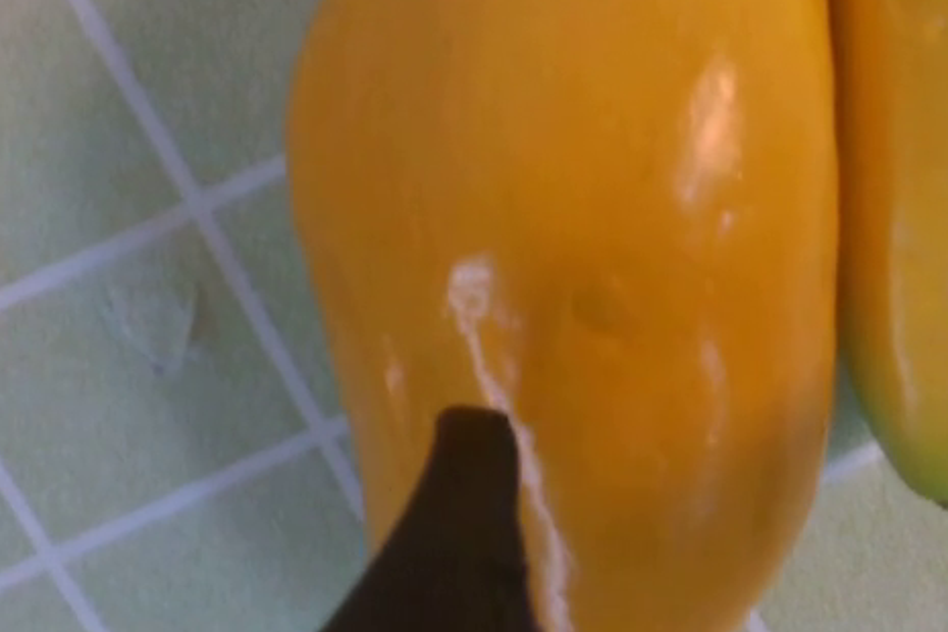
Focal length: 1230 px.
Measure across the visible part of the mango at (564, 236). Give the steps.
Real size ≈ 6.0 cm
Edge pixels: (306, 248), (836, 225)
Size in the image = sqrt((836 - 306)^2 + (248 - 225)^2) = 530 px
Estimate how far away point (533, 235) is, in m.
0.124
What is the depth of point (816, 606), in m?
0.197
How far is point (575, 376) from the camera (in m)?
0.128
